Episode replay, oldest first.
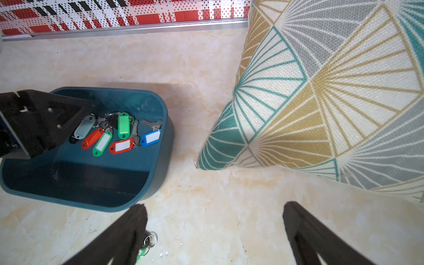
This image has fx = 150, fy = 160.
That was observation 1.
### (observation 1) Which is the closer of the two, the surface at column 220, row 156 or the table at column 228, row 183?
the surface at column 220, row 156

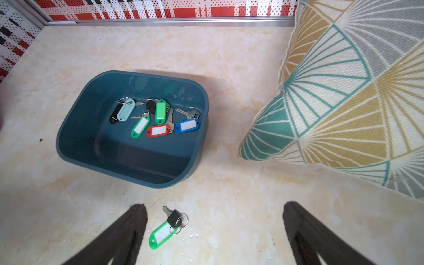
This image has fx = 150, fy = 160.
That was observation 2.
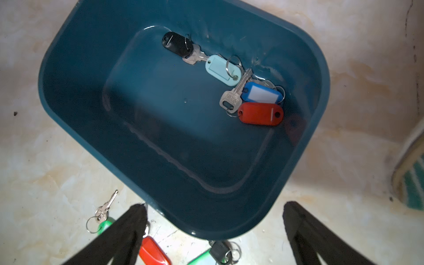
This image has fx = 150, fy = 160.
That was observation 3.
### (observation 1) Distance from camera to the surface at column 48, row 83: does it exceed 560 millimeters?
no

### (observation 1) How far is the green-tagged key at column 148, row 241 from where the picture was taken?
220 millimeters

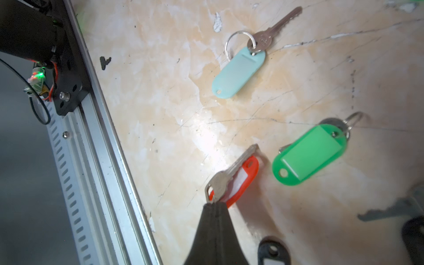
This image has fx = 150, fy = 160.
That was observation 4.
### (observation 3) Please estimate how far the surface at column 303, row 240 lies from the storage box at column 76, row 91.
251 millimeters

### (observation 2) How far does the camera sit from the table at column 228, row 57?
342 millimeters

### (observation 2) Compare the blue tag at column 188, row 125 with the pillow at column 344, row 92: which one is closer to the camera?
the pillow

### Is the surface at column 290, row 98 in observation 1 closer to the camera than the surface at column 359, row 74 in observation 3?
yes

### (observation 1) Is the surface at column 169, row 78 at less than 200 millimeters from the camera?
no

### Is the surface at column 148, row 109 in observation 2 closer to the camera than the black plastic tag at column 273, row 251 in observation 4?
no

